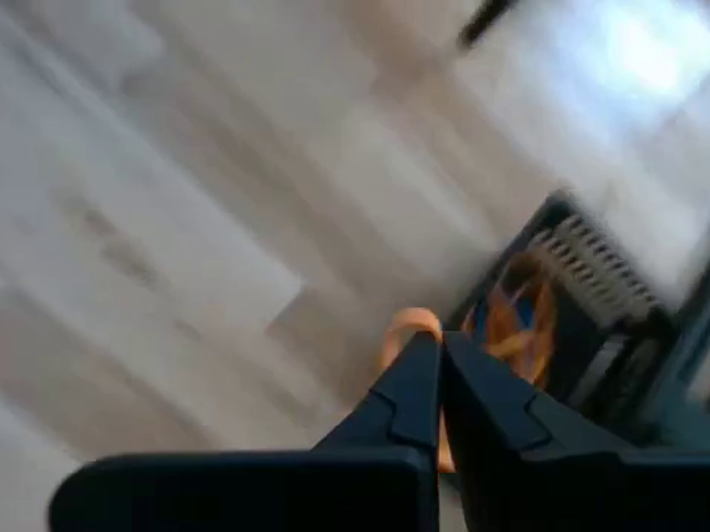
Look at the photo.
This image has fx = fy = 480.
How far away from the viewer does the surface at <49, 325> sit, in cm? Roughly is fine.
24 centimeters
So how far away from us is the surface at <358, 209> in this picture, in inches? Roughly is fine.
11 inches
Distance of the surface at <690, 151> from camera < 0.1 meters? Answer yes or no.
No
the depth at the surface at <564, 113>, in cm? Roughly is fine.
32 centimeters
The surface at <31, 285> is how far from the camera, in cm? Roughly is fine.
24 centimeters
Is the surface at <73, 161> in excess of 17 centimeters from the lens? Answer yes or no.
Yes
